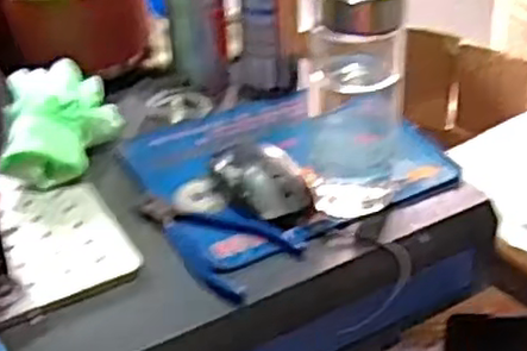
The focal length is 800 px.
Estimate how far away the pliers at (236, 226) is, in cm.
64.9
